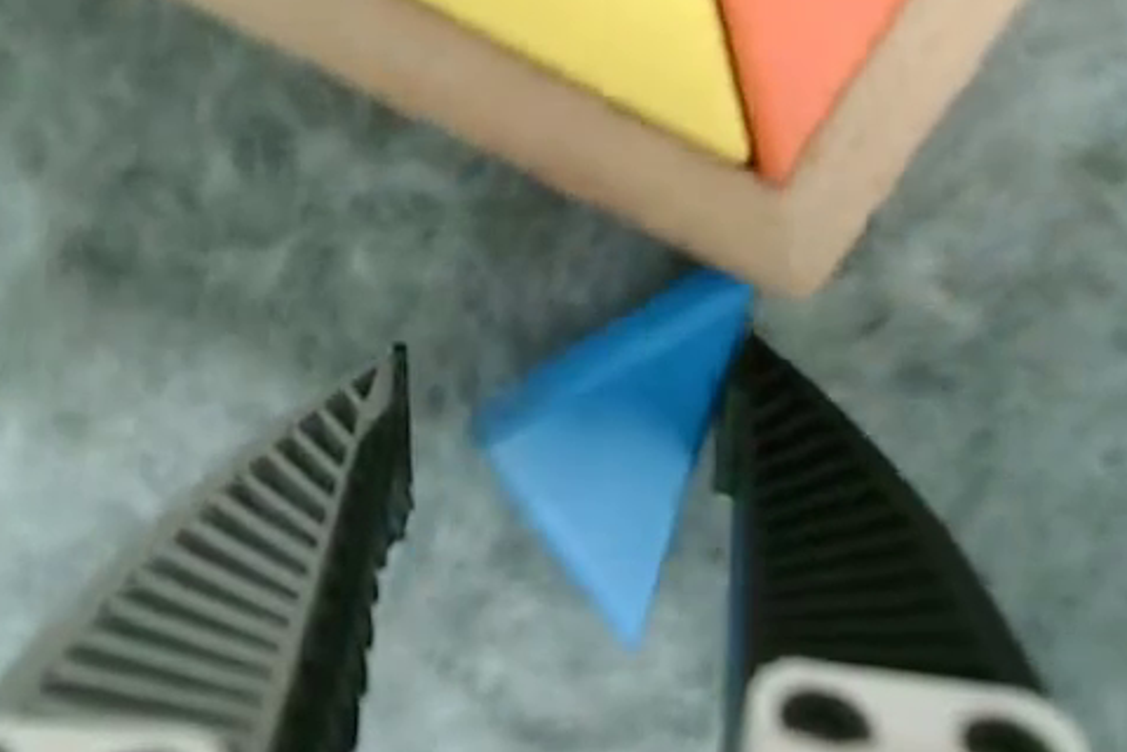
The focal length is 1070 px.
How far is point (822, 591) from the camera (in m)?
0.086
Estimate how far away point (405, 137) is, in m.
0.109
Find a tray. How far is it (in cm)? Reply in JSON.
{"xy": [343, 62], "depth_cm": 9.6}
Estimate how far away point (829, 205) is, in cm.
10.2
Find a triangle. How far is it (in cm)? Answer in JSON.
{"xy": [611, 445], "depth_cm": 11.3}
